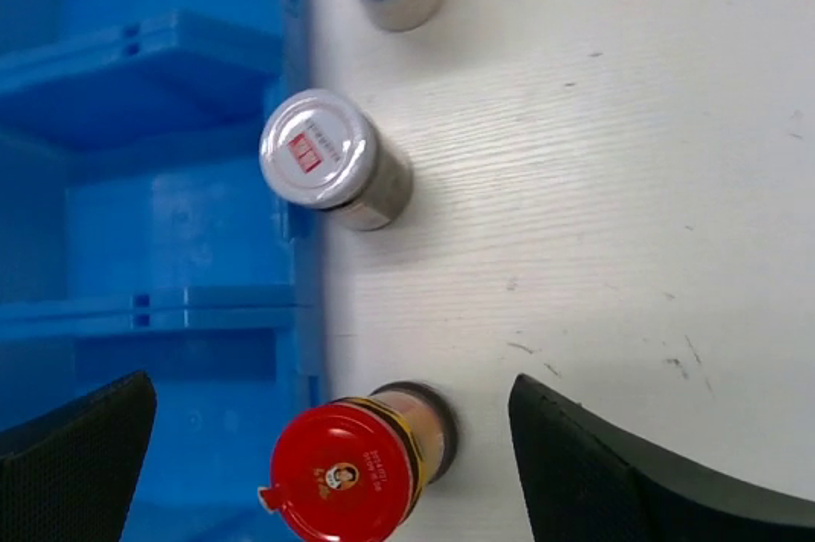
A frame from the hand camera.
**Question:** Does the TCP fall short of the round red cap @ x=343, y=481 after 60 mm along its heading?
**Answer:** No.

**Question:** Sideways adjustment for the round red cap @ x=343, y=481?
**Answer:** Right: 1 mm.

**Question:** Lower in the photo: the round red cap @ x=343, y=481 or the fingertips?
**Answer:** The round red cap @ x=343, y=481.

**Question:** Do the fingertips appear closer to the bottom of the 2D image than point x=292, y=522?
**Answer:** No.

